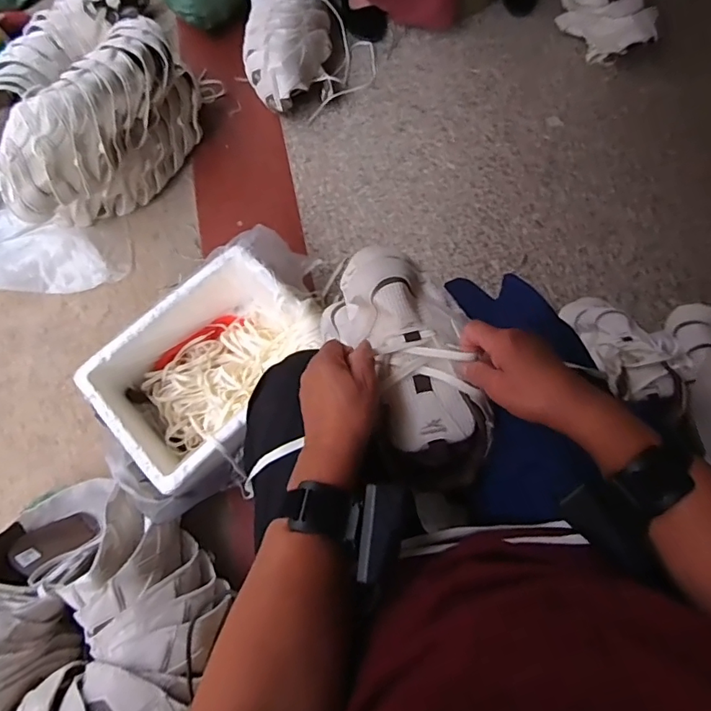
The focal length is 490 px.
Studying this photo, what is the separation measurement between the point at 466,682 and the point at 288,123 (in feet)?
3.60

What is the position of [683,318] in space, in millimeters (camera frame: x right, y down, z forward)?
(588, -71, 871)

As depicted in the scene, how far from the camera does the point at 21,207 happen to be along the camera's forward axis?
892 mm

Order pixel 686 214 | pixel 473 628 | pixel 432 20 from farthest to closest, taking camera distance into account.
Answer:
pixel 432 20, pixel 686 214, pixel 473 628

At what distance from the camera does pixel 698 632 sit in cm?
30.2

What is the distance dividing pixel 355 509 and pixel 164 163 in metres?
0.93

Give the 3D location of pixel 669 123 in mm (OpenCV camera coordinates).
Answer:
(726, -541, 1079)

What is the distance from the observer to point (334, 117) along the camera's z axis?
1.10 metres

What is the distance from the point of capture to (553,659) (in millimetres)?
295

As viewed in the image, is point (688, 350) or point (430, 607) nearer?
point (430, 607)

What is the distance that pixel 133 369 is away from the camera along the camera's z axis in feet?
2.74

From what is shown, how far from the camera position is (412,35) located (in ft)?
3.84

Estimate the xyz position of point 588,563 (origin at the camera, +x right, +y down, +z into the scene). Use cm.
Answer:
(16.8, 14.6, 36.7)

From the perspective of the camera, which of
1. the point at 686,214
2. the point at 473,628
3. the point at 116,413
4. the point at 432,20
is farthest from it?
the point at 432,20

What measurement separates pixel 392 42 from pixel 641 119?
62.4 cm

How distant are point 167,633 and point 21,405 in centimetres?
58.3

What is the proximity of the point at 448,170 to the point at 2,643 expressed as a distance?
3.575 feet

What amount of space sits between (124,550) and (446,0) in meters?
1.29

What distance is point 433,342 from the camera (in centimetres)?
47.7

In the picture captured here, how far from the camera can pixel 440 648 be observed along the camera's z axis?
0.32 metres

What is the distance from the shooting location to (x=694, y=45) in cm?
127.1

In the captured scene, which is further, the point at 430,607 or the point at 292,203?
the point at 292,203

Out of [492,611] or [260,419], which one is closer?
[492,611]
